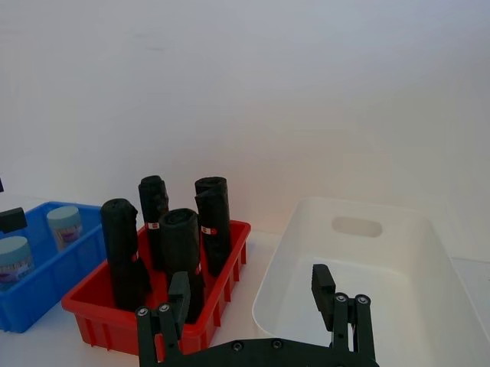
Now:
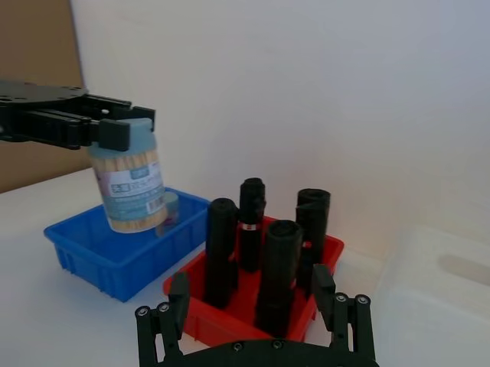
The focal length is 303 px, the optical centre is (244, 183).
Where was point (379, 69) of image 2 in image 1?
[255, 60]
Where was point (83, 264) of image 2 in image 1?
out of view
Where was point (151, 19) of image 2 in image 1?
[17, 22]
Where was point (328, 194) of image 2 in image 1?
[225, 180]
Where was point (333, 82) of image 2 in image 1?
[218, 75]
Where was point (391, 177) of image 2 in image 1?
[283, 158]
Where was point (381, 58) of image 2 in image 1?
[255, 49]
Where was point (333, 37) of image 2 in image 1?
[210, 32]
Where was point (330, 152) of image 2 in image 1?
[227, 142]
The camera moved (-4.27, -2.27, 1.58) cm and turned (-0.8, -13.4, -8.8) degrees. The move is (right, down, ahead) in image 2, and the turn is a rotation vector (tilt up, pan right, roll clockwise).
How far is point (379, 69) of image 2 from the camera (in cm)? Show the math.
In image 1: (255, 60)
Lens distortion: small
Corrected for the turn = (255, 60) rotated by (0.8, 13.4, 8.8) degrees = (348, 58)
Parallax in x = 348 - 379 = -31 px
Pixels from centre = 348 - 244 = 104 px
Depth = (focal length × move right - pixels from centre × move ahead) / parallax = (303 × (-4.27) - 104 × 1.58) / (-31) = (-1293.81 - 164.32) / (-31) = -1458.13 / (-31) = 47.0 cm
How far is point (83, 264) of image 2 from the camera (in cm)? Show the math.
In image 1: out of view, so can't triangulate
Depth ≈ 44.7 cm
